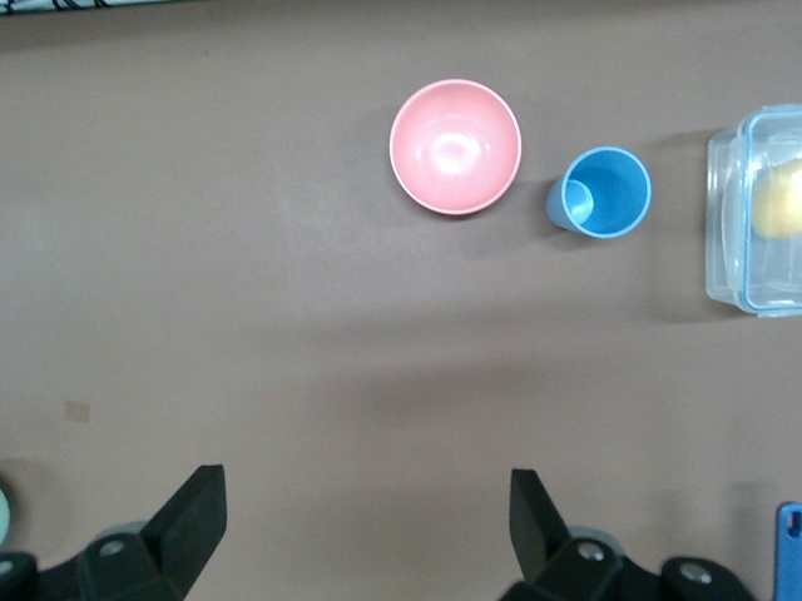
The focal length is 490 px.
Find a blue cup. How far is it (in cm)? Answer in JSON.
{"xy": [599, 199], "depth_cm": 53.0}
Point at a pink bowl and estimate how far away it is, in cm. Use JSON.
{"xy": [455, 137], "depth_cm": 53.0}
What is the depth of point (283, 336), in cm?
56.9
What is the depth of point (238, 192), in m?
0.554
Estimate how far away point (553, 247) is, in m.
0.556
